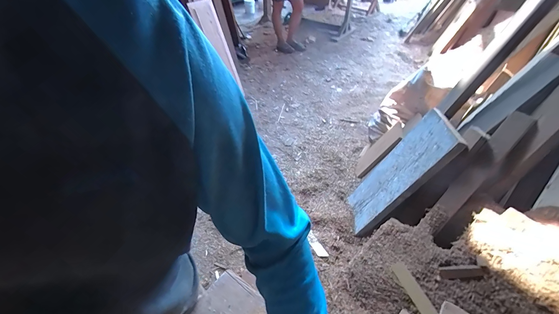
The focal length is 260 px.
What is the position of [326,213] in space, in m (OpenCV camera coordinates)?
(0.254, 0.306, 1.442)

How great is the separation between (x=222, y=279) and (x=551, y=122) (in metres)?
1.106

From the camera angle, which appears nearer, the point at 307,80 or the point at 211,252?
the point at 211,252

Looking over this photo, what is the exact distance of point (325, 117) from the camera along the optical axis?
2.225 m

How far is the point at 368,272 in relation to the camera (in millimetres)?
975

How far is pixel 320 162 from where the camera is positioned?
5.800 ft

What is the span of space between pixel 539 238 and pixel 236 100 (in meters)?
1.036

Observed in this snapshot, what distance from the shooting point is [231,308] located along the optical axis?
54.2 cm

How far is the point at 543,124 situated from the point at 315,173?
3.493ft

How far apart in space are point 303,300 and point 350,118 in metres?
2.076

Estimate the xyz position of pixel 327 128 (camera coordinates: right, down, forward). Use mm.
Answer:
(381, -229, 2098)

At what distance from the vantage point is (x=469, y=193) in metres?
0.947

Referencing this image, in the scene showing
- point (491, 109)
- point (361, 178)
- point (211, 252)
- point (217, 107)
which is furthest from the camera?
point (361, 178)

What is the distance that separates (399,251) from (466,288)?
0.214 meters

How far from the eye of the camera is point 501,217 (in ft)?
2.853

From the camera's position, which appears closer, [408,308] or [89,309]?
[89,309]

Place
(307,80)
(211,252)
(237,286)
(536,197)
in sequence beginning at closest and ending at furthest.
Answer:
1. (237,286)
2. (536,197)
3. (211,252)
4. (307,80)

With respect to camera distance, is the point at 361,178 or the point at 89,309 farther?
the point at 361,178

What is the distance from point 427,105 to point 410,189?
0.524m

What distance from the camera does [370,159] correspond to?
63.35 inches

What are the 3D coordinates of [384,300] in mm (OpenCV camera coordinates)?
(361, 494, 909)

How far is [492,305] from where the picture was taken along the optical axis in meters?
0.795

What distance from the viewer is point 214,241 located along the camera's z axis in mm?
1383
